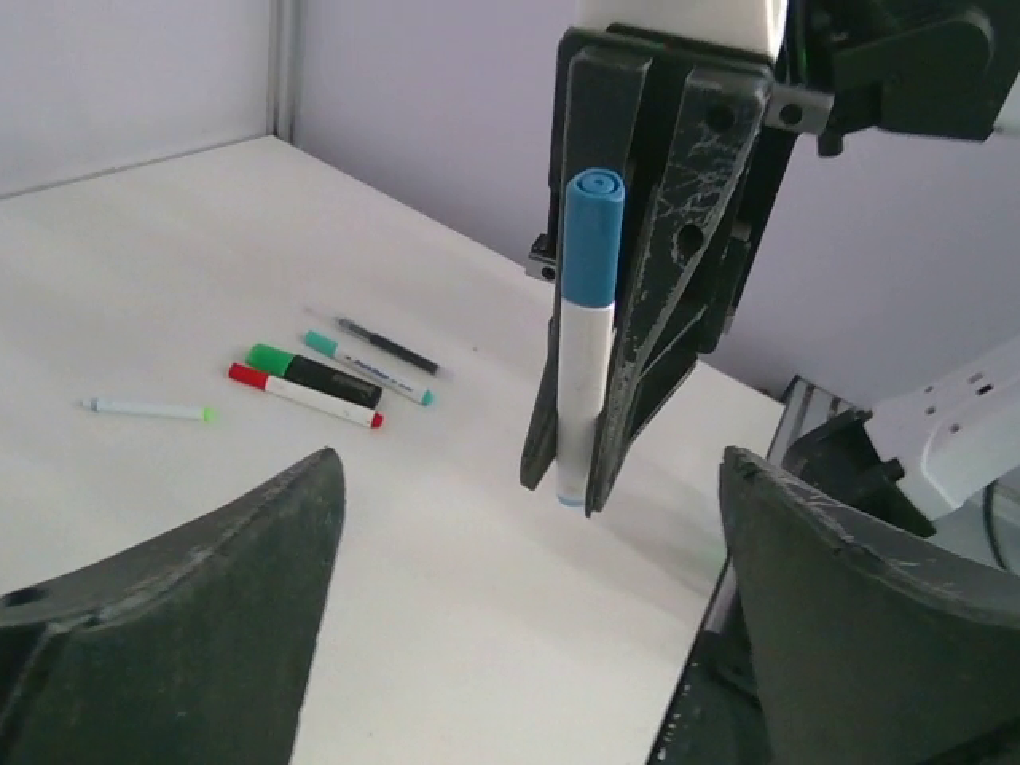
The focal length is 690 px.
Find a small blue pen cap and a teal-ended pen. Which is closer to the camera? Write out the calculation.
Small blue pen cap: at (593, 198), depth ≈ 14.5 cm
Teal-ended pen: at (322, 343), depth ≈ 57.2 cm
Compare the depths: 14.5 < 57.2
Answer: small blue pen cap
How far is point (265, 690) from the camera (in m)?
0.10
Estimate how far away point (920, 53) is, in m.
0.23
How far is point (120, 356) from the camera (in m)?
0.51
